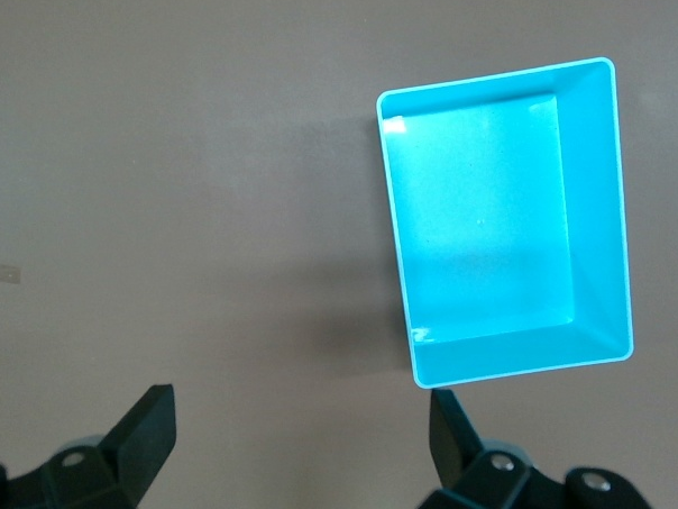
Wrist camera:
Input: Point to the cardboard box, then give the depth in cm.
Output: I don't see any cardboard box in this image.
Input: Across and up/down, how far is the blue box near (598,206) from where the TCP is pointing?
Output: Approximately 30.8cm to the right and 6.1cm up.
